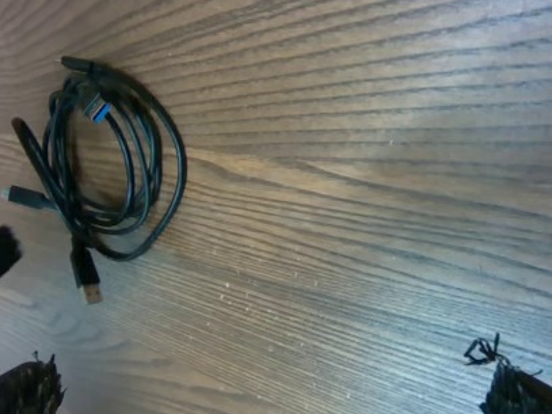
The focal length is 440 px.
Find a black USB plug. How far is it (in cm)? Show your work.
Location: (86, 274)
Edge pixels: (73, 238), (95, 303)
Apparent size = √((95 - 73)² + (303 - 238)²) = 69 px
True size ≈ 4.9 cm
Distance = focal length × true size / apparent size = 440 × 4.9 / 69 = 31.2 cm
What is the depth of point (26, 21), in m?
0.319
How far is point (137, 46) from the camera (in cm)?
26.7
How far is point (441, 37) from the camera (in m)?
0.178
